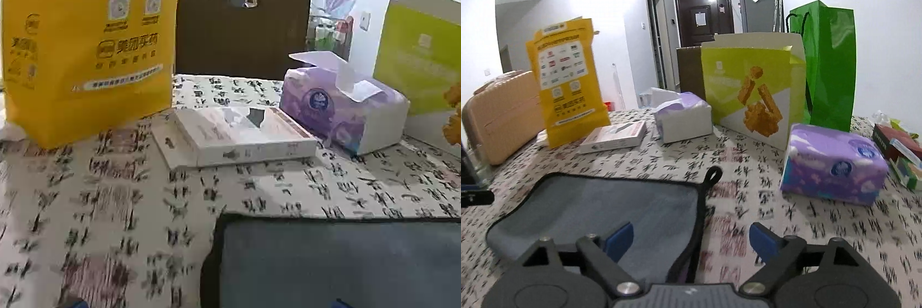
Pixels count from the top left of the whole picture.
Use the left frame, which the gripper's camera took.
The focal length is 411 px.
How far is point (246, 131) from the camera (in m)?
0.409
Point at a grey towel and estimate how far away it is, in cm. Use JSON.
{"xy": [378, 268], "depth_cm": 27.3}
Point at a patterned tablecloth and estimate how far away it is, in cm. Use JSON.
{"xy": [48, 232], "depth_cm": 29.2}
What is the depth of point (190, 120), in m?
0.418
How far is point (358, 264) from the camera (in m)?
0.275
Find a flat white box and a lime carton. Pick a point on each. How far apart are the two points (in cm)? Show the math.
Flat white box: at (242, 138), depth: about 39.6 cm
Lime carton: at (455, 82), depth: about 43.4 cm
Difference across the image: about 29.1 cm
Depth difference = 43.4 - 39.6 = 3.8 cm
Straight-line distance = sqrt(difference across the image^2 + depth difference^2) = sqrt(29.1^2 + 3.8^2) = 29.3 cm
